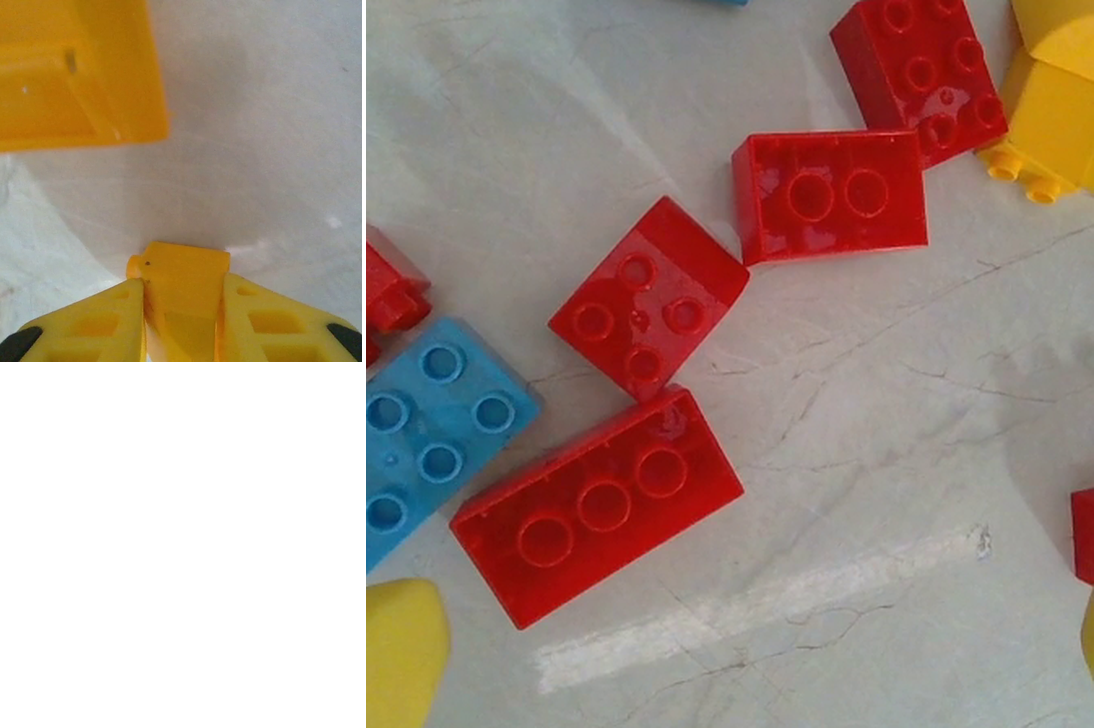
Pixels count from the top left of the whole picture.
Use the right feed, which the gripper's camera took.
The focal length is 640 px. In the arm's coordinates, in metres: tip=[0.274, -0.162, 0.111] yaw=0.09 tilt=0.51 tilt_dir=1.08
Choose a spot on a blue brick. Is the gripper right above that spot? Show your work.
Blue brick: pixel (387, 466)
Where the gripper would land: (680, 503)
Gap right in the picture ≈ -0.066 m
Gap up in the picture ≈ 0.012 m
Picture right, in the arm's axes = (cos(yaw), sin(yaw)) = (cos(0.09), sin(0.09)) = (0.996, 0.090)
Picture up, in the arm's axes = (-sin(yaw), cos(yaw)) = (-0.090, 0.996)
Move = gap right × picture right + gap up × picture up = -0.066 × (0.996, 0.090) + 0.012 × (-0.090, 0.996) = (-0.067, 0.006) m
Target = tip + move = (0.274, -0.162) + (-0.067, 0.006) = (0.207, -0.156) m
Distance to move = √((-0.067)² + 0.006²) = 0.067 m
Lined up (within 0.02 m)? 0.067 ≥ 0.02, so no
